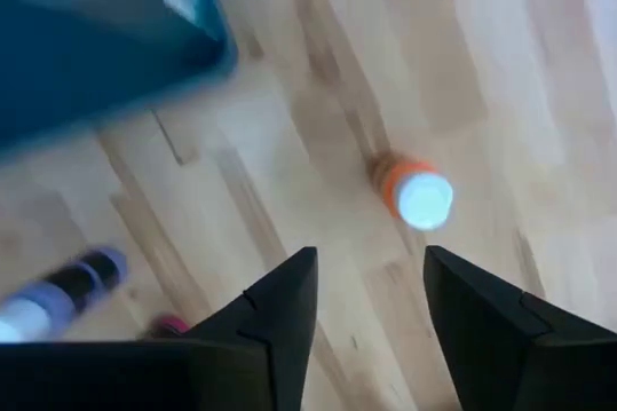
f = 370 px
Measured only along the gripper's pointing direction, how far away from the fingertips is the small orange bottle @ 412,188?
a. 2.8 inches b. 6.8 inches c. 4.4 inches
a
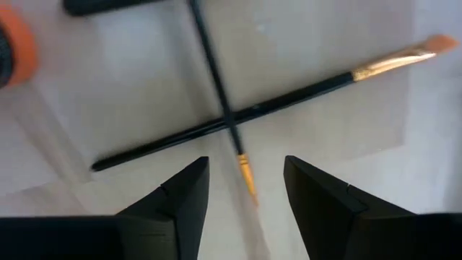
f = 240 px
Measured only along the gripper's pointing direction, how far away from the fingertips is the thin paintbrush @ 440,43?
0.7 inches
